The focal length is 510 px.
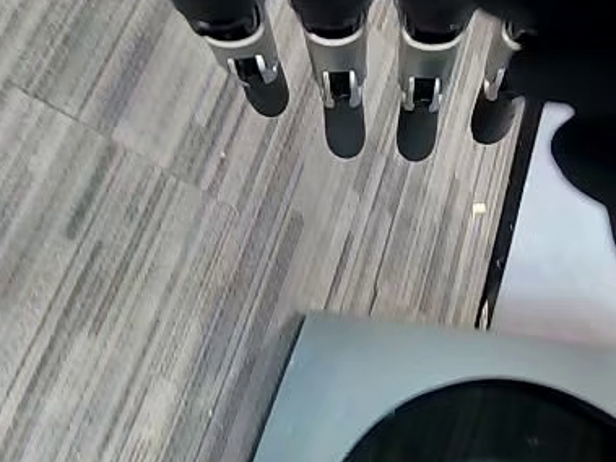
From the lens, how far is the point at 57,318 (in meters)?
0.596

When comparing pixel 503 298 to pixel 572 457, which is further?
pixel 503 298

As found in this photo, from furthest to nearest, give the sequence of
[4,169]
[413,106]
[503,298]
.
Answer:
[503,298] > [4,169] > [413,106]

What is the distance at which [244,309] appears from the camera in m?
0.732

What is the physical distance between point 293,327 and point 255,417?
13.5 cm

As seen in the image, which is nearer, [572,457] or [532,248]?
[572,457]

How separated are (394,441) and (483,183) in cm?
72.7

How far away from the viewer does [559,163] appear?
0.069 m

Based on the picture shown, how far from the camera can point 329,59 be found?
0.454 ft

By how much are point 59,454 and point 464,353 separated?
45.3 cm

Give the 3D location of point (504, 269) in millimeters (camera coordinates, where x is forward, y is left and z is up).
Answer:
(1081, -439, -87)

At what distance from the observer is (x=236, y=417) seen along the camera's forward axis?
0.723 meters

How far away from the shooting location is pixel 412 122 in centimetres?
15.3

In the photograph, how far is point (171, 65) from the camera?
2.208 ft

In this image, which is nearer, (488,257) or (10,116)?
(10,116)

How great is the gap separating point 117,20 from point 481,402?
1.950 feet

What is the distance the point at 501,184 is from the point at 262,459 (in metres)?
0.823

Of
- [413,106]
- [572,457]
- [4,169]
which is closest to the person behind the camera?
[413,106]

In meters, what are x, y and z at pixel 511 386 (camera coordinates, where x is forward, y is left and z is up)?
(0.491, -0.206, -0.160)

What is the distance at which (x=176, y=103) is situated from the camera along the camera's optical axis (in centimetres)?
67.7

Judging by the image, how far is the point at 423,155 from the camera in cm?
16.9

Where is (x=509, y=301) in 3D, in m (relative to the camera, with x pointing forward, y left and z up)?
(1.044, -0.435, -0.155)

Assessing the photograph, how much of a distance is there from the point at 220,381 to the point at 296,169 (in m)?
0.324
